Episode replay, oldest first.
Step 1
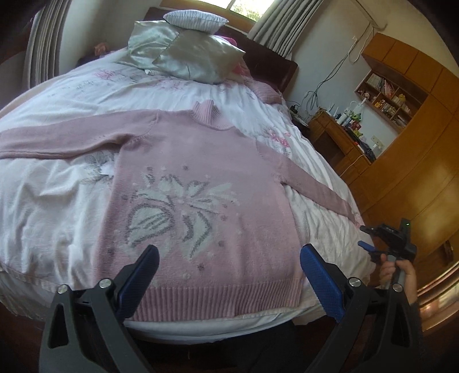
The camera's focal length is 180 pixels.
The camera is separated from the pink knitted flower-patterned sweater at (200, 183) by 0.388 m.
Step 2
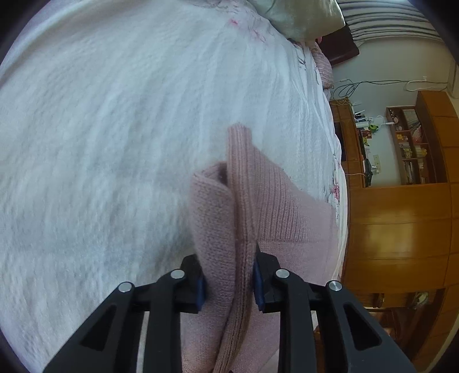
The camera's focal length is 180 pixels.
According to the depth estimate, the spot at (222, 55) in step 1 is 0.818 m from the camera.
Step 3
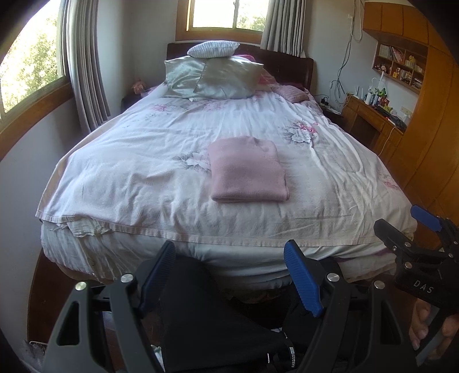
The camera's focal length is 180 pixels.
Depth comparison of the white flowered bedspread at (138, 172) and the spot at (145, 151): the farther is the spot at (145, 151).
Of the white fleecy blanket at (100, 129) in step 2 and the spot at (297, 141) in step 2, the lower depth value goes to the white fleecy blanket at (100, 129) in step 2.
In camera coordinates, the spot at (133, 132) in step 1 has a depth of 0.376 m.
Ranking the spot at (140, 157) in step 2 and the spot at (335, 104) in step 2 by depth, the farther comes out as the spot at (335, 104) in step 2.
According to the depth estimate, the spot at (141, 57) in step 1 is 0.673 m from the camera.
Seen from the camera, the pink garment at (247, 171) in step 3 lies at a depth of 0.500 m.
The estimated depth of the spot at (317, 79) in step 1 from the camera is 1.736 m.
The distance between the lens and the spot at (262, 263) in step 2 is 0.088 m.
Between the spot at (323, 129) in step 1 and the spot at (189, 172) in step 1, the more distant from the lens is the spot at (323, 129) in step 1.
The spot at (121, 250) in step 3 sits 0.427 m from the camera.
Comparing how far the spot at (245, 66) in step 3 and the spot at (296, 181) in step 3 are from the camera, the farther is the spot at (245, 66) in step 3.
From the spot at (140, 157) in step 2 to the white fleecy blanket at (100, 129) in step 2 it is 0.028 m.
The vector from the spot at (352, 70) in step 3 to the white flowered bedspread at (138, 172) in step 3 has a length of 2.869 m.
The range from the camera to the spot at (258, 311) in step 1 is 0.318 m.
